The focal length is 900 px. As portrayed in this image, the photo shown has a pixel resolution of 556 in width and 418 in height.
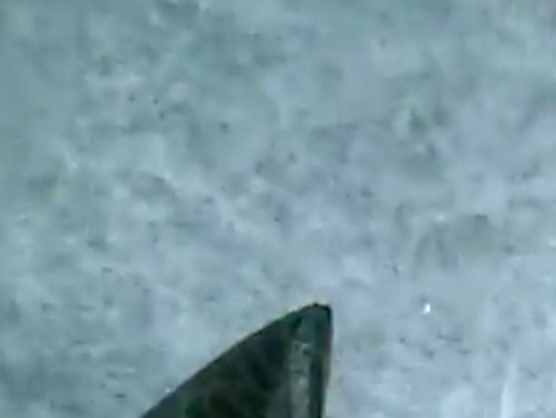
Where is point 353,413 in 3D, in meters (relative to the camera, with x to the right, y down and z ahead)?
(0.014, 0.037, 0.165)

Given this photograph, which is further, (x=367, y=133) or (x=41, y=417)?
(x=41, y=417)

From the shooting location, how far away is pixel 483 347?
0.518 ft

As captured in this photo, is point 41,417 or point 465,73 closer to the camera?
point 465,73

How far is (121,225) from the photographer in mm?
161

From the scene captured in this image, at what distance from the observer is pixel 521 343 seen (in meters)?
0.157

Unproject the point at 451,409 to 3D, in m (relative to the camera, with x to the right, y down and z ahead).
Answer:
(0.031, 0.036, 0.162)

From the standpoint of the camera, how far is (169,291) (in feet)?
0.535

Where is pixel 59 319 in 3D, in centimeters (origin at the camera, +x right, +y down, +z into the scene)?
(-3.8, 1.9, 16.7)

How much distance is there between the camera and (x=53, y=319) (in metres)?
0.167

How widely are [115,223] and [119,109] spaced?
0.020 metres

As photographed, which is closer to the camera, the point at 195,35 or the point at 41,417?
the point at 195,35

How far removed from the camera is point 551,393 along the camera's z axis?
0.159 metres

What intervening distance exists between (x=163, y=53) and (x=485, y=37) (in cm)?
5.3

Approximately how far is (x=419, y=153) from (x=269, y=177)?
0.026 m

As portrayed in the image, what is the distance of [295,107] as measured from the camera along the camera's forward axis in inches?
5.97

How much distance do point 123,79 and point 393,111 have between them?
45 mm

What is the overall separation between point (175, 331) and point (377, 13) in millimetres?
66

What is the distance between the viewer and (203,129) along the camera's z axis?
6.09 inches

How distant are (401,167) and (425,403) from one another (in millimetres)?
44

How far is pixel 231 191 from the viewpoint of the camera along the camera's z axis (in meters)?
0.157
